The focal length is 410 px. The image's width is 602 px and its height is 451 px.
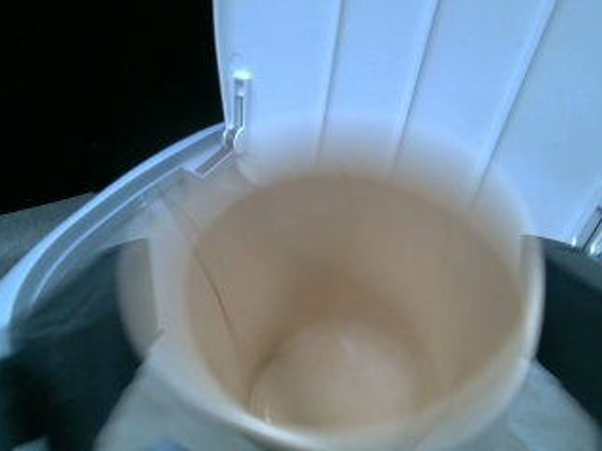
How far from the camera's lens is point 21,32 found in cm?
101.7

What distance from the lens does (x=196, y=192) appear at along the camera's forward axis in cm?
18.7

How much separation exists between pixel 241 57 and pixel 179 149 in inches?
1.90

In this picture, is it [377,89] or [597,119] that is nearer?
[597,119]

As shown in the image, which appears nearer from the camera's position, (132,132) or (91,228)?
(91,228)

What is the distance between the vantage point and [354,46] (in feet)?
0.492

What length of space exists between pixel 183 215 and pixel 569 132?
0.152 m

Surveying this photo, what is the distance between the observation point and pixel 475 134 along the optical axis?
146 mm

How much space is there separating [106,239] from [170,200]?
3.4 centimetres

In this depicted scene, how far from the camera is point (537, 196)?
14.4cm

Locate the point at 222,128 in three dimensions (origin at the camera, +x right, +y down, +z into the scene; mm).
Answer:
(-37, -46, 194)

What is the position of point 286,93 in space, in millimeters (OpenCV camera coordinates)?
(-6, -55, 170)

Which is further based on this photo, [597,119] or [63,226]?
[63,226]

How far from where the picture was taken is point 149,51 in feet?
3.776

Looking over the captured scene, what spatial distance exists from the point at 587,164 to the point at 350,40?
0.296 ft

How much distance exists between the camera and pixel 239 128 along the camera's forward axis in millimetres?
187

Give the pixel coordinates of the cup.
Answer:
[337, 311]

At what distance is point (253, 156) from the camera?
0.629ft
